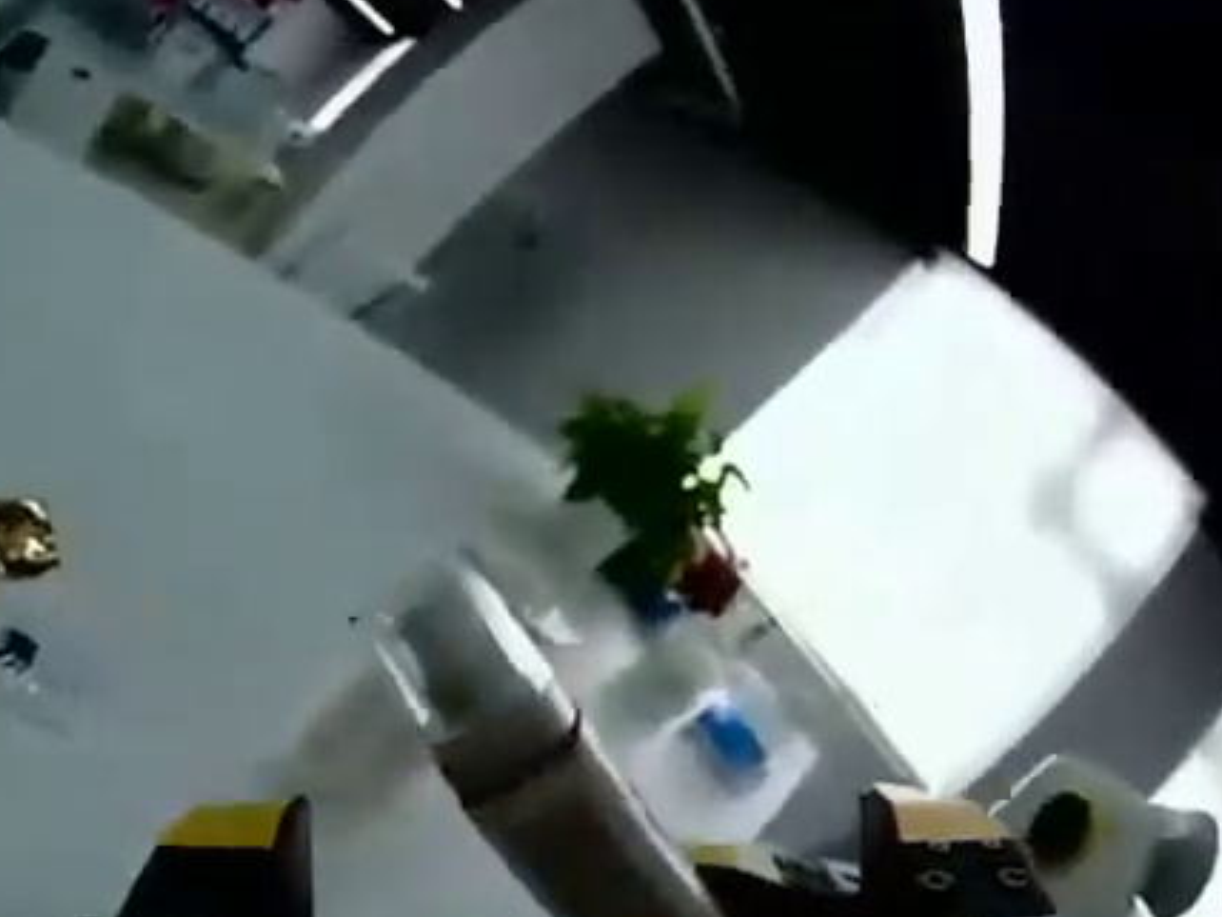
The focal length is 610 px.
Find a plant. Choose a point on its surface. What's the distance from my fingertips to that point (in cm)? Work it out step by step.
Where the fingertips would meet: at (555, 774), depth: about 12.4 cm
Plant: at (643, 467), depth: about 106.1 cm
Forward = object depth - fingertip depth = 106.1 - 12.4 = 93.7 cm
Right of the fingertips: about 13.8 cm
Down from the fingertips: about -18.3 cm
Total distance = sqrt(forward^2 + right^2 + down^2) = sqrt(93.7^2 + 13.8^2 + (-18.3)^2) = 96.5 cm
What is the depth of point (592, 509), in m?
1.082
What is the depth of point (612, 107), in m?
3.112
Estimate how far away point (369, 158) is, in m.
2.158
